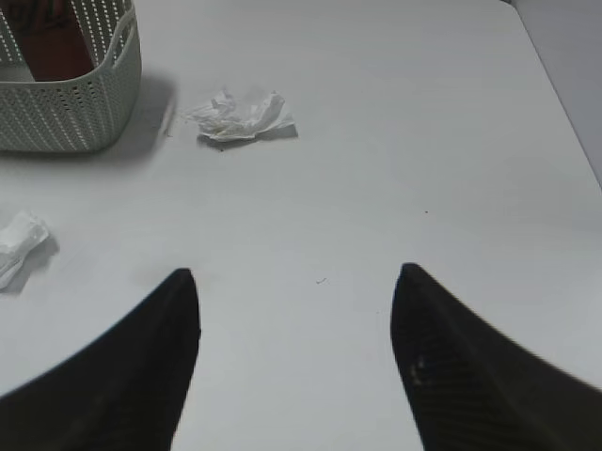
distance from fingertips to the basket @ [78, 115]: 0.329 metres
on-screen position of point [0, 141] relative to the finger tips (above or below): above
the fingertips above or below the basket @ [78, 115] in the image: below
